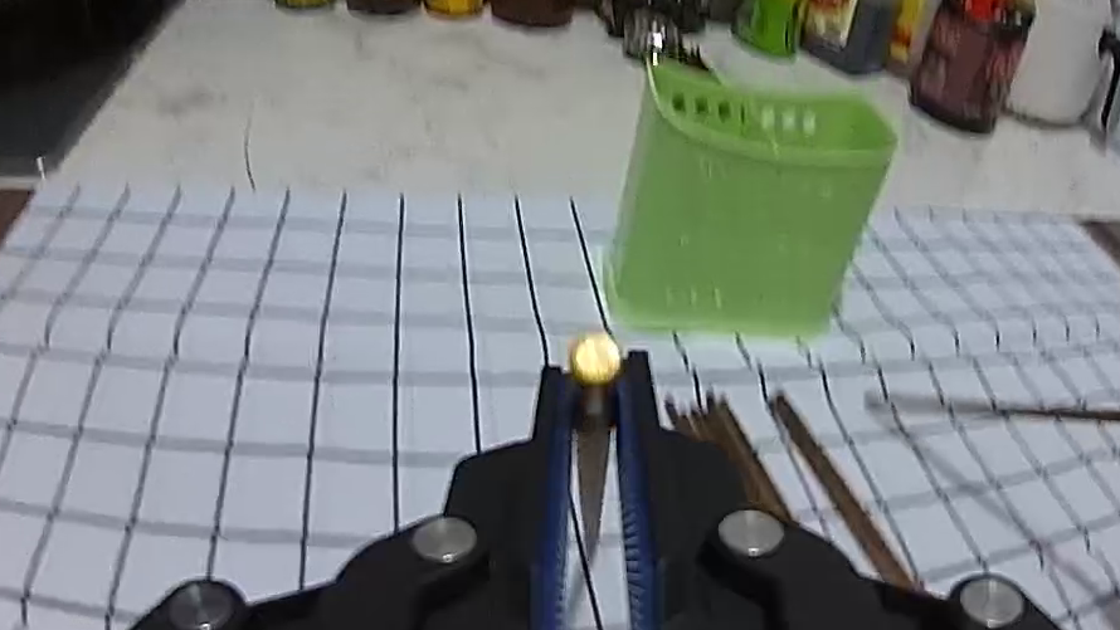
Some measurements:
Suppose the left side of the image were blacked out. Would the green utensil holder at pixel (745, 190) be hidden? no
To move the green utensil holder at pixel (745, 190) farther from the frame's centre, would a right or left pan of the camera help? left
